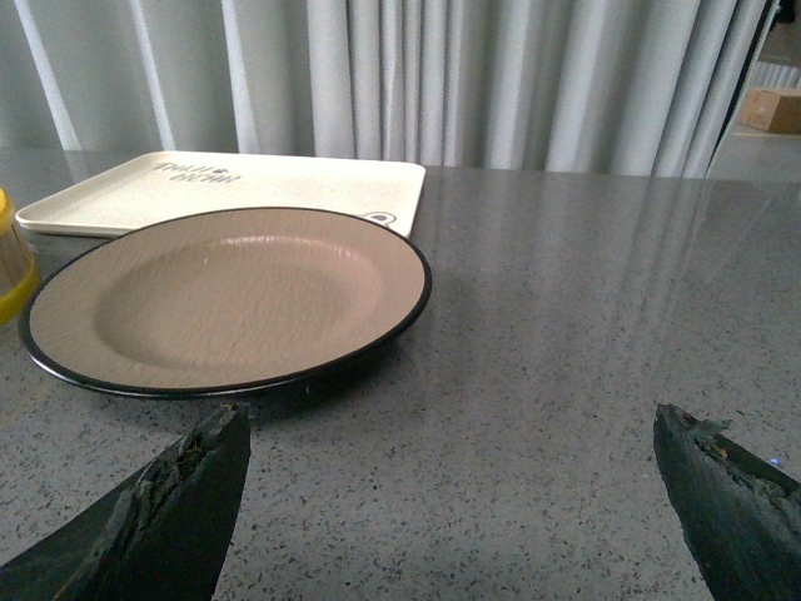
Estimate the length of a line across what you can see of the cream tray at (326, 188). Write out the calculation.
Physical size ~ 40.0 cm
Edges: (55, 193), (419, 193)
Size in the image = 419 - 55 = 364 px
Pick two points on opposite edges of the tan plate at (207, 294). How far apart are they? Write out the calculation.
Physical size ~ 21.2 cm
Edges: (23, 316), (430, 292)
Size in the image = sqrt((430 - 23)**2 + (316 - 292)**2) = 408 px
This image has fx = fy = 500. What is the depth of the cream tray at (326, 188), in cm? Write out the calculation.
Depth = focal length * physical size / size in the image = 500 * 40.0 / 364 = 54.9 cm
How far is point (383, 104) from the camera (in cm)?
67.2
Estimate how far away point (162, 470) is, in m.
0.076
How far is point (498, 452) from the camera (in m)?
0.243
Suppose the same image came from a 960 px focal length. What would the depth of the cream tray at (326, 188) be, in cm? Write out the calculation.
Depth = focal length * physical size / size in the image = 960 * 40.0 / 364 = 105.5 cm
